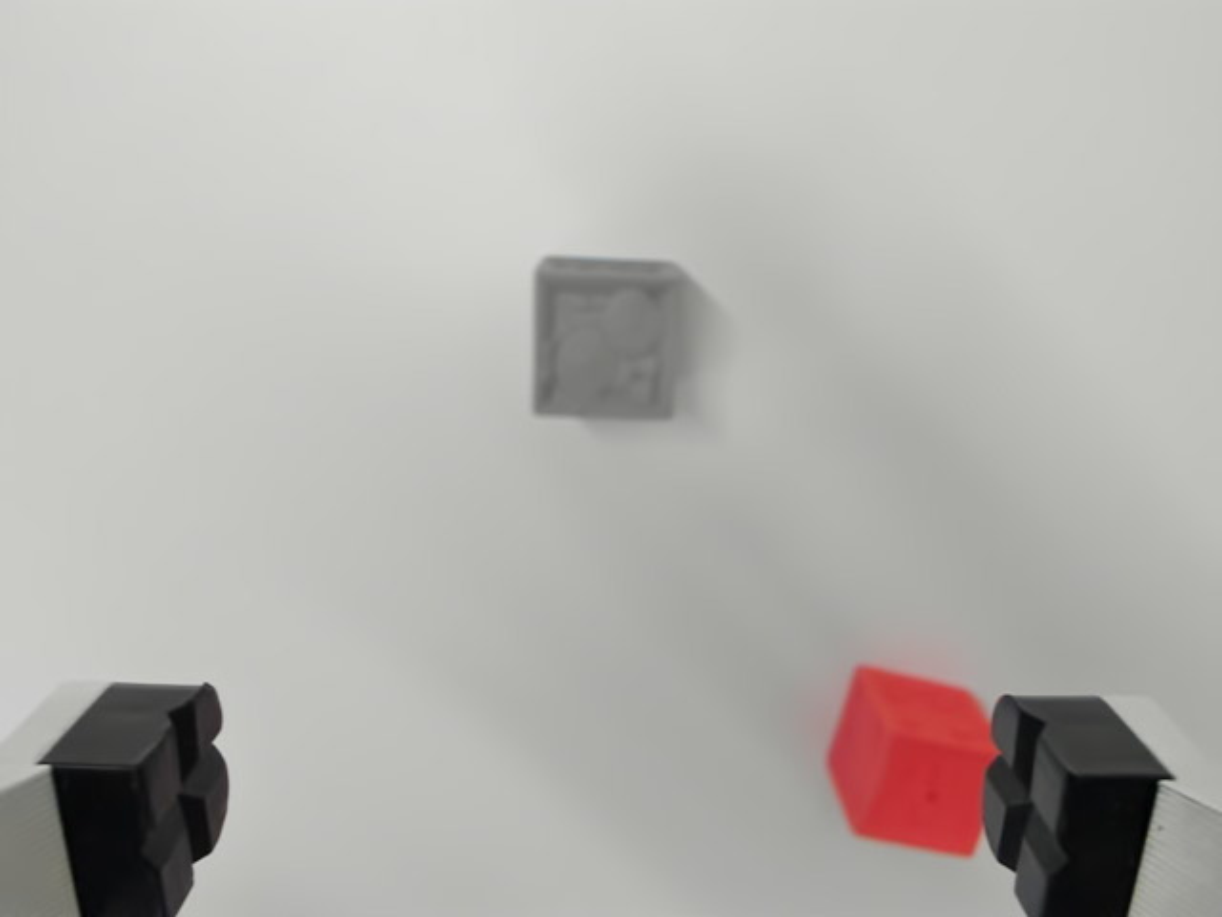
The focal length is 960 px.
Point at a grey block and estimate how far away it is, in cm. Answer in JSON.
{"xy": [608, 314], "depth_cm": 35.6}
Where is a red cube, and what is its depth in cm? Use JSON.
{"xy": [909, 755], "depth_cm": 40.5}
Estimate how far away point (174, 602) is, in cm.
44.2
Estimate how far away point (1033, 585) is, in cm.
44.0
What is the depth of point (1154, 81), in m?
0.381
